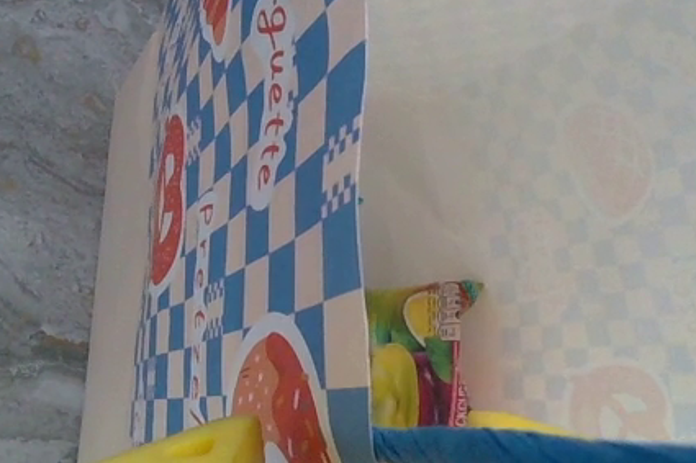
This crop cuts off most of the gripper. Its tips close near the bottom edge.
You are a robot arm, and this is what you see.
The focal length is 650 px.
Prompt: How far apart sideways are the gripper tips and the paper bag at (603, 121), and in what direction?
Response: Right 10.3 cm.

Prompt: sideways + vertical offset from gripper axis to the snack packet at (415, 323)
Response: Right 2.7 cm, then down 11.5 cm.

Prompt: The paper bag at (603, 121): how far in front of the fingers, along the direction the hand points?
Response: 19.2 cm.

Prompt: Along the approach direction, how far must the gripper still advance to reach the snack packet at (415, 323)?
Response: 18.9 cm.

